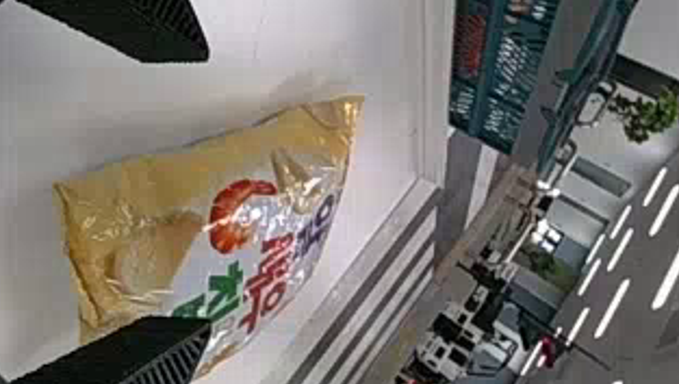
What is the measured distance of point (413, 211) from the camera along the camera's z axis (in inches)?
150.64

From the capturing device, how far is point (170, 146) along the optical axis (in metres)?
0.295

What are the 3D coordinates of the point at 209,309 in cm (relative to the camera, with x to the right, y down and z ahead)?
(-7.4, 6.8, 28.0)

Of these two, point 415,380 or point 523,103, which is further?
point 415,380

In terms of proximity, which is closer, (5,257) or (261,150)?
(5,257)

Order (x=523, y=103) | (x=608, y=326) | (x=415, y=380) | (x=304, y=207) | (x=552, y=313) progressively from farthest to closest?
(x=552, y=313), (x=415, y=380), (x=608, y=326), (x=523, y=103), (x=304, y=207)

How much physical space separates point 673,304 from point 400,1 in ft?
21.809

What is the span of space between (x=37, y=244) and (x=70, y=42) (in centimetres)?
10.9

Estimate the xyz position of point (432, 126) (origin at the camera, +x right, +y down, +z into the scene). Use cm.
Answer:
(12.1, -8.4, 60.0)

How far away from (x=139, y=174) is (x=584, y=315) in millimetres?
11318

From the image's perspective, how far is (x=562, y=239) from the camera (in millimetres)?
13247

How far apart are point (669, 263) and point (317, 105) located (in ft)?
26.297

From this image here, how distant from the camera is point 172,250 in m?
0.242

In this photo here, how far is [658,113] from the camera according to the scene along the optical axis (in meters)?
7.022

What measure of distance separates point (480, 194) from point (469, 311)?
11.893 feet

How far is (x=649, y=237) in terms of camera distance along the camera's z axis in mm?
8601

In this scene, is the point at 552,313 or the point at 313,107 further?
the point at 552,313

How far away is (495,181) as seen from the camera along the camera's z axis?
21.813 ft

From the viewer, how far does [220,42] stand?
28.1cm

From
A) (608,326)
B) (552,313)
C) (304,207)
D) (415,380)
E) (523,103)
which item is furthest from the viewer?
(552,313)

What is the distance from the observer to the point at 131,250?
0.229m

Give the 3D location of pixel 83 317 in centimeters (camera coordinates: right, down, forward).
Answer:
(-12.7, 6.3, 24.6)

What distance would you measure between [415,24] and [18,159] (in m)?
0.356
